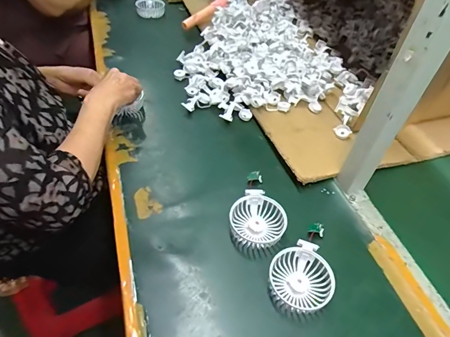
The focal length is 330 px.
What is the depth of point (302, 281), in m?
0.47
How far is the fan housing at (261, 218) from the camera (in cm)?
54.3
